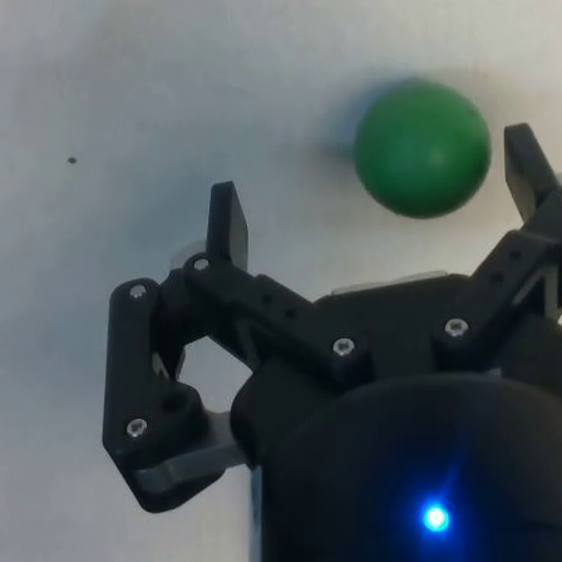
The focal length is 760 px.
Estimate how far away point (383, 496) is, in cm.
10.4
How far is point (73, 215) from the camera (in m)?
0.297
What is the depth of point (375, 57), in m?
0.248
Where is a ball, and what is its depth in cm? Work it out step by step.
Location: (422, 149)
Edges: (356, 124), (486, 174)
Size in the image = √((486 − 356)² + (174 − 124)²) = 139 px
Real size ≈ 4.4 cm
Distance = focal length × real size ÷ size in the image = 760 × 4.4 ÷ 139 = 24.1 cm
